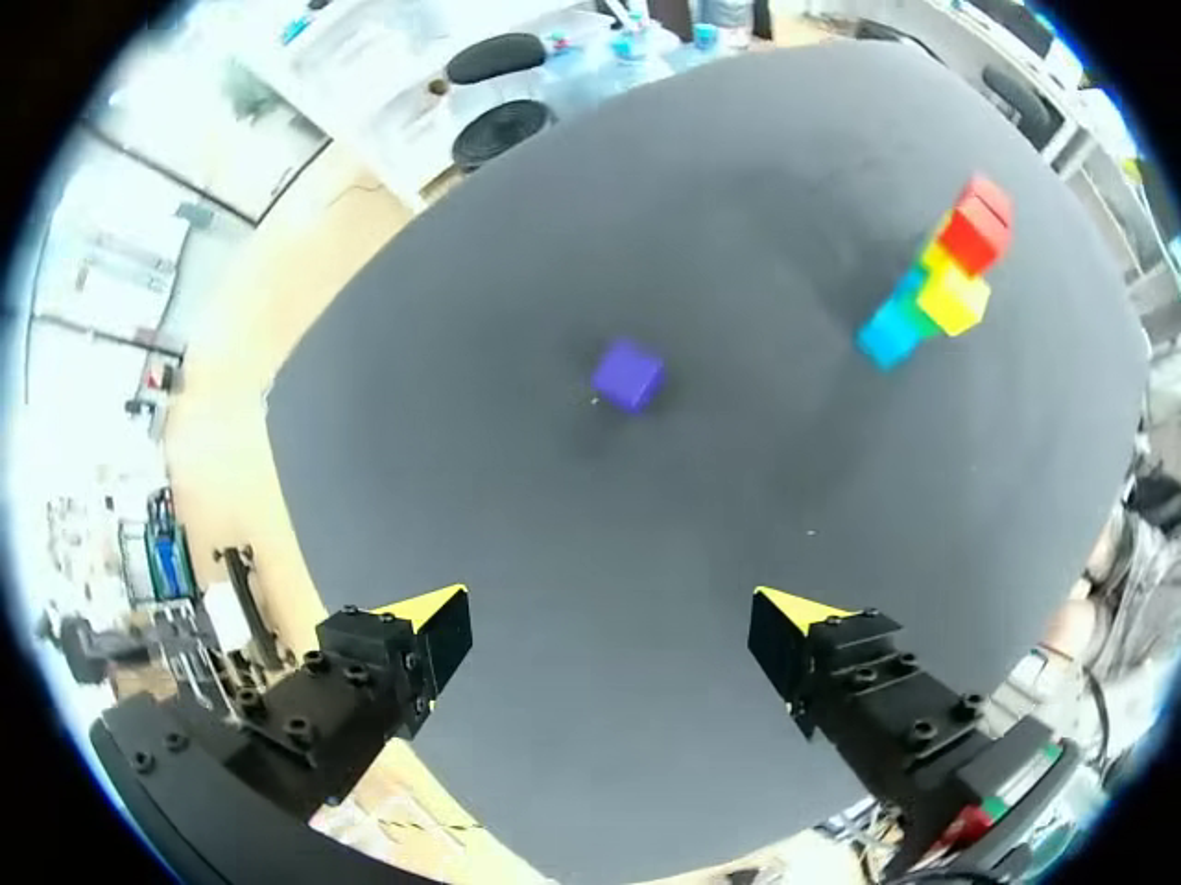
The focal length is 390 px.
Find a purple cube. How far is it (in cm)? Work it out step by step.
Location: (630, 377)
Edges: (600, 360), (654, 392)
Size in the image = sqrt((654 - 600)**2 + (392 - 360)**2) = 63 px
Actual size ~ 3.6 cm
Distance = focal length * actual size / size in the image = 390 * 3.6 / 63 = 22.3 cm
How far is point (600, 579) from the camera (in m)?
0.238
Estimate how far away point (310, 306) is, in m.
1.307
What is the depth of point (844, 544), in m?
0.208
